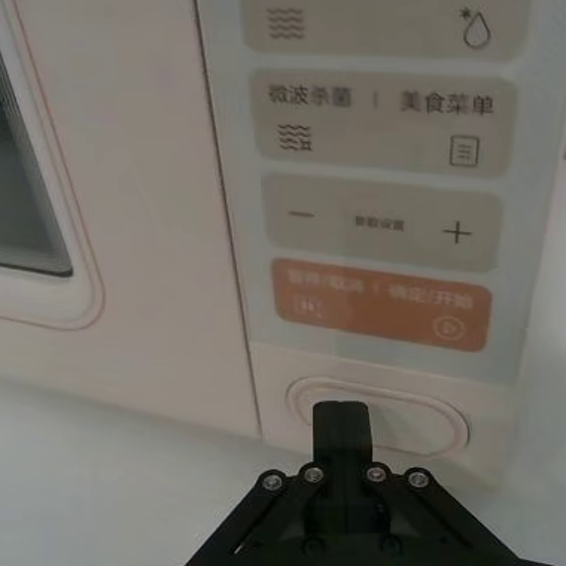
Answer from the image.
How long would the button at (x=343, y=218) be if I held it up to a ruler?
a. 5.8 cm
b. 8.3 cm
a
